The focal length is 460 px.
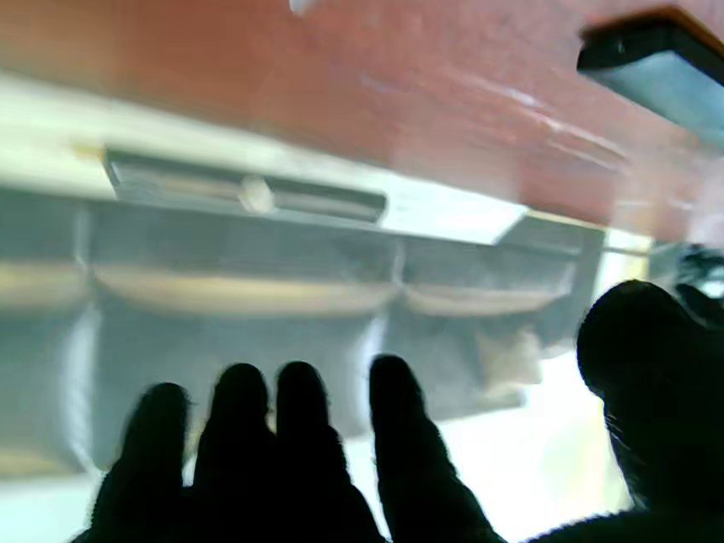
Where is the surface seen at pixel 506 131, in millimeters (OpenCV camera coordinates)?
(106, -104, 350)

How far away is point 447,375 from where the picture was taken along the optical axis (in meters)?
0.857

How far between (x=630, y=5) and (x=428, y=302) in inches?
25.08

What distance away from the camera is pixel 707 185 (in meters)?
0.431

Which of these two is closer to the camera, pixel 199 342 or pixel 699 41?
pixel 699 41

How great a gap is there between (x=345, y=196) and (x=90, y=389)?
15.61 inches

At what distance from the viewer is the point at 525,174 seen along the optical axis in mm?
514

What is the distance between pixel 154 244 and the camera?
50.4 centimetres

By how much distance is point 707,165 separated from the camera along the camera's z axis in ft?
1.197

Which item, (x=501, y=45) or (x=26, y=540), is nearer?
(x=501, y=45)

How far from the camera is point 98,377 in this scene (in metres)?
0.494

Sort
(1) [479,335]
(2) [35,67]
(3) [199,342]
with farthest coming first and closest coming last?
(1) [479,335] > (3) [199,342] > (2) [35,67]

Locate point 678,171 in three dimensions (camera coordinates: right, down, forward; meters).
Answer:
(0.256, -0.082, 0.396)

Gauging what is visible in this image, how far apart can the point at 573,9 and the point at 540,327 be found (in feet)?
2.926

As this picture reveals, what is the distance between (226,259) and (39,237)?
200mm

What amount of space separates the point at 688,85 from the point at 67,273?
0.520 meters

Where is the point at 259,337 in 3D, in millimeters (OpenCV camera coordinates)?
(-138, 88, 606)

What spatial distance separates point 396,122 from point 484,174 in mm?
204

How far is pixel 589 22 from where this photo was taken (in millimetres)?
181

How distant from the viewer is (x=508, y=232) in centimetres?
86.6

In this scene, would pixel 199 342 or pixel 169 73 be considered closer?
pixel 169 73

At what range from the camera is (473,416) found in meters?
0.937

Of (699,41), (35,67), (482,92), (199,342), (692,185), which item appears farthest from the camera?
(199,342)
